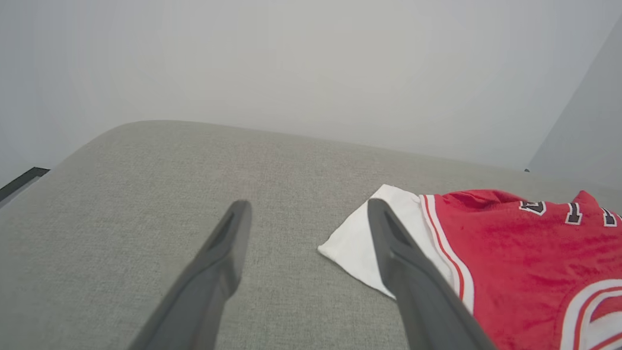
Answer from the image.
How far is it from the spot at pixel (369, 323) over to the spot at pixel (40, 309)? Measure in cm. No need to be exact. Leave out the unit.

21

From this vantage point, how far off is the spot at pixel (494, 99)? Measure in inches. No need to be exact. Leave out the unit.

27

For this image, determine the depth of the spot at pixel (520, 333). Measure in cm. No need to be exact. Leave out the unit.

21

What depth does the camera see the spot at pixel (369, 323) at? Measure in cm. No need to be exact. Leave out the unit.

20

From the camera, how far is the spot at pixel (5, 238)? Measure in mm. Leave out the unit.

219

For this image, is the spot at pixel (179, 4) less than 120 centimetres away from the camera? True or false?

true

